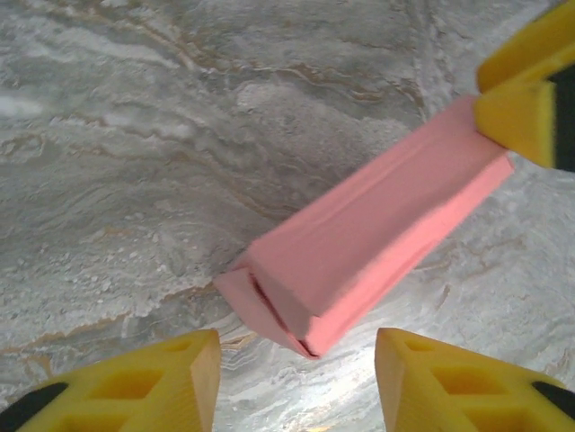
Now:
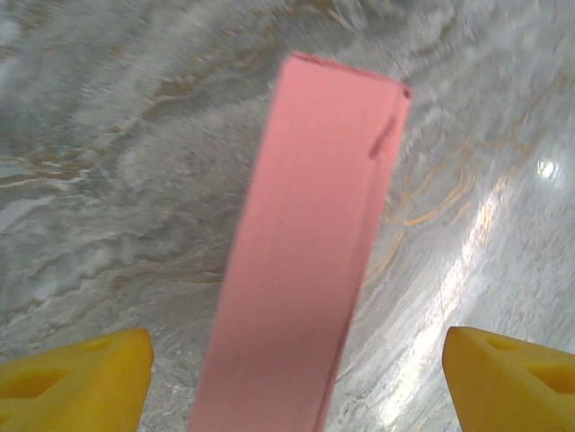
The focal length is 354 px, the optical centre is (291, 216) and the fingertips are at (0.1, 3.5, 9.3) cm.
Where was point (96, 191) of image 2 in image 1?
[212, 87]
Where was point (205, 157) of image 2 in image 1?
[299, 125]
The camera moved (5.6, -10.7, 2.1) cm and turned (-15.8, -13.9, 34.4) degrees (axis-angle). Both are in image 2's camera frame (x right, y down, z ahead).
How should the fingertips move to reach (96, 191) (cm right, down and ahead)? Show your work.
Same point in image 1: (212, 87)
Lens distortion: small
With the camera's turn undone = (212, 87) rotated by (15.8, 13.9, -34.4) degrees = (197, 29)
Parallax in y = 29 − 191 = -162 px
Pixels from centre = 29 − 216 = -187 px
Depth = (focal length × move down − pixels from centre × move ahead) / parallax = (354 × (-10.7) − (-187) × 2.1) / (-162) = (-3787.8 − (-392.7)) / (-162) = -3395.1 / (-162) = 21.0 cm
Right of the camera = (x − centre x) × depth / focal length = (96 − 291) × 21.0 / 354 = -11.6 cm
Down from the camera = (y − centre y) × depth / focal length = (191 − 216) × 21.0 / 354 = -1.5 cm
From the fingertips = (right, down, depth) − fingertips = (-11.6, -1.5, 21.0) − (0.1, 3.5, 9.3) = (-11.7, -5.0, 11.7) cm
If I closed now, would that point be between the fingertips? no
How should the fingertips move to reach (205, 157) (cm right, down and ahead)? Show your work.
Same point in image 1: (299, 125)
Lens distortion: small
With the camera's turn undone = (299, 125) rotated by (15.8, 13.9, -34.4) degrees = (296, 0)
Parallax in y = 0 − 157 = -157 px
Pixels from centre = 0 − 216 = -216 px
Depth = (focal length × move down − pixels from centre × move ahead) / parallax = (354 × (-10.7) − (-216) × 2.1) / (-157) = (-3787.8 − (-453.6)) / (-157) = -3334.2 / (-157) = 21.2 cm
Right of the camera = (x − centre x) × depth / focal length = (205 − 291) × 21.2 / 354 = -5.2 cm
Down from the camera = (y − centre y) × depth / focal length = (157 − 216) × 21.2 / 354 = -3.5 cm
From the fingertips = (right, down, depth) − fingertips = (-5.2, -3.5, 21.2) − (0.1, 3.5, 9.3) = (-5.3, -7.0, 11.9) cm
If I closed now, would that point be between the fingertips? no
